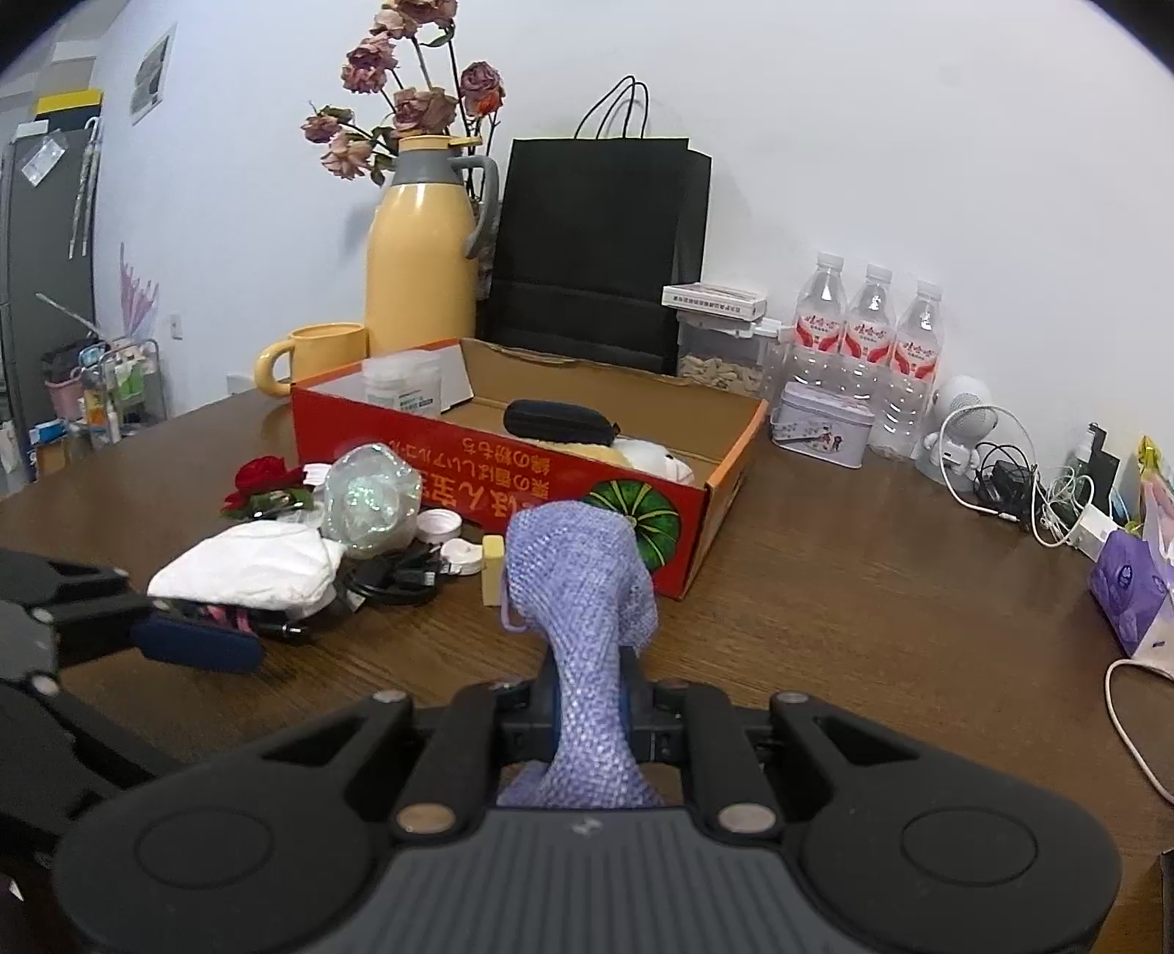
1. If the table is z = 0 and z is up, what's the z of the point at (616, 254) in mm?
about 175 millimetres
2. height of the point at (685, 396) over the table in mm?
about 58 millimetres
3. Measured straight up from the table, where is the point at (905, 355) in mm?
about 129 millimetres
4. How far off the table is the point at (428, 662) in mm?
about 0 millimetres
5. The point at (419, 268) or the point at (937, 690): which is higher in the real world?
the point at (419, 268)
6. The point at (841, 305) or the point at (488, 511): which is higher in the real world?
the point at (841, 305)
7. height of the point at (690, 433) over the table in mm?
about 25 millimetres
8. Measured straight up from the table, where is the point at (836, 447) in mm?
about 19 millimetres
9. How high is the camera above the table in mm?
about 179 millimetres
